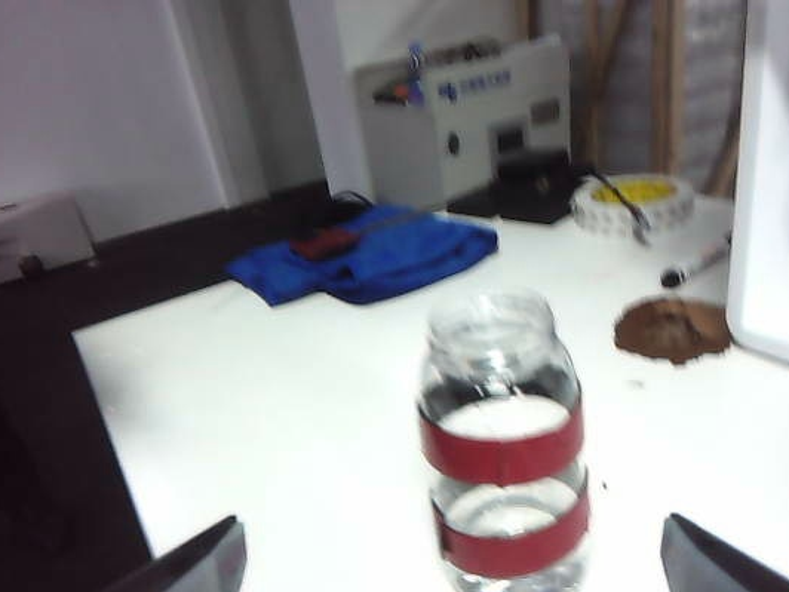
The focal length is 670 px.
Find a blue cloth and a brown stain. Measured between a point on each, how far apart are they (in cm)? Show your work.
Blue cloth: at (407, 255), depth ≈ 59.5 cm
Brown stain: at (674, 330), depth ≈ 47.6 cm
Offset in the image plane ≈ 20.6 cm
Depth offset = 59.5 − 47.6 = 11.9 cm
Distance = √(offset in the image plane² + depth offset²) = √(20.6² + 11.9²) = 23.8 cm
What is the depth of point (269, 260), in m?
0.673
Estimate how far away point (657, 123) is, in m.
2.314
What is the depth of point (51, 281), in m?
3.189
